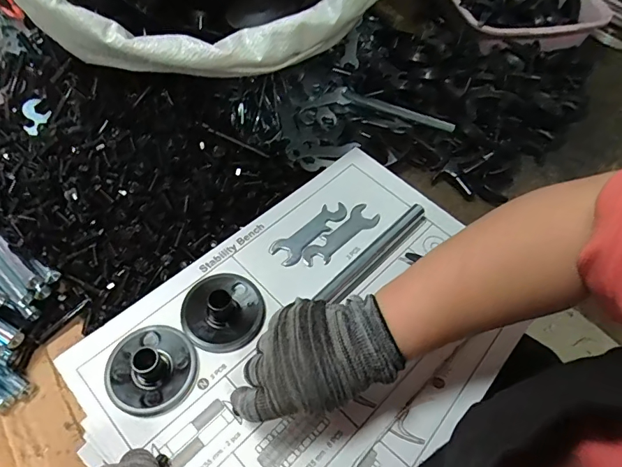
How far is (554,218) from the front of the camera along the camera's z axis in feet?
1.01

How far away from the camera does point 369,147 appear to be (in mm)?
558

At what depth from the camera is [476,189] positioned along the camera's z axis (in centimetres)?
54.0

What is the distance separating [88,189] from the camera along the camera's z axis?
1.338 feet

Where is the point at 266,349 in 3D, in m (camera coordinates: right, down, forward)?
(-0.032, 0.082, 0.306)

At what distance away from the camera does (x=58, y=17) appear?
358 mm

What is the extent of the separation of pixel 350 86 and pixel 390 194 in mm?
223

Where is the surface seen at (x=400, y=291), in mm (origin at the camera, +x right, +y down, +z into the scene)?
(67, 43, 325)

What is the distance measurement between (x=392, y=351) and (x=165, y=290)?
22.0 centimetres

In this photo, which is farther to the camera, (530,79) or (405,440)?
(530,79)

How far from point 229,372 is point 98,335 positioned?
0.396ft

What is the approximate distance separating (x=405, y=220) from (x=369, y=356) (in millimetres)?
193

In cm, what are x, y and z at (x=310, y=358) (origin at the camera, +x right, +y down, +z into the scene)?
(0.0, 8.4, 29.1)

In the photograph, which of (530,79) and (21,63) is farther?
(530,79)

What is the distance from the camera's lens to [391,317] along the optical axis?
32.2 centimetres

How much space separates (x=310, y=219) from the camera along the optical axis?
454 millimetres

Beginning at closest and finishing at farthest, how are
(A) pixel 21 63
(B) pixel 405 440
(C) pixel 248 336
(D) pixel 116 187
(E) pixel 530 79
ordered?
(B) pixel 405 440
(C) pixel 248 336
(D) pixel 116 187
(A) pixel 21 63
(E) pixel 530 79

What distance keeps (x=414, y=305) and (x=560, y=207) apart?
0.408ft

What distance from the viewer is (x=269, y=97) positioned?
0.53 metres

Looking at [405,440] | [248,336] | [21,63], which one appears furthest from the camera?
[21,63]

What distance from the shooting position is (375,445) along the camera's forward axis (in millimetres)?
338

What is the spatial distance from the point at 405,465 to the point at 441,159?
35.0cm

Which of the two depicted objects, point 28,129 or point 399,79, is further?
point 399,79
